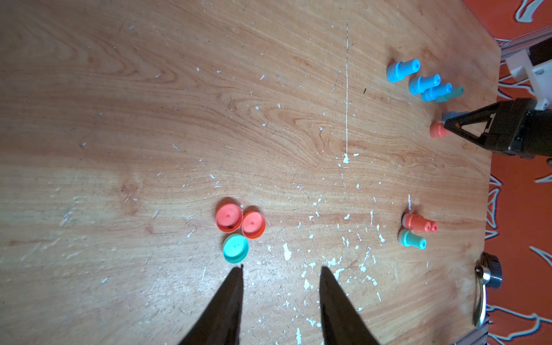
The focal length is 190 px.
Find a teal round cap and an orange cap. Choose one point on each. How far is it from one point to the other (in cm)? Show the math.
Teal round cap: pixel (234, 245), depth ≈ 19.6 cm
Orange cap: pixel (228, 217), depth ≈ 19.3 cm
Gap in the image plane ≈ 2.7 cm
Depth gap = 19.6 - 19.3 = 0.3 cm
Distance = √(gap in the image plane² + depth gap²) = √(2.7² + 0.3²) = 2.7 cm
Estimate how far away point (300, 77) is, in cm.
23.3
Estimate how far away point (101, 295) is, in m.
0.152
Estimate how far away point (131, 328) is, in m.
0.161
